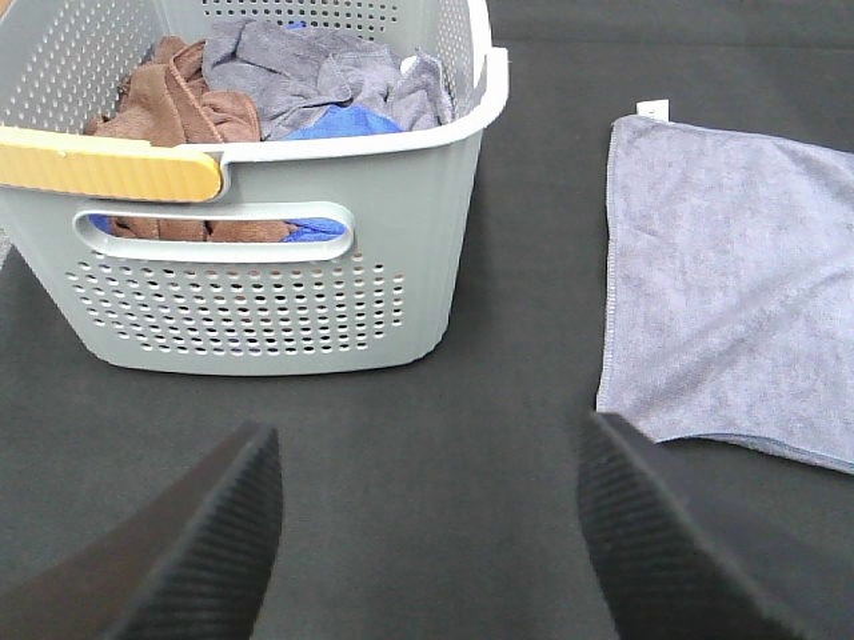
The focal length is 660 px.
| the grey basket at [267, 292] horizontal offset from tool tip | 76 mm to the left. |
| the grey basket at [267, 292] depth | 332 mm. |
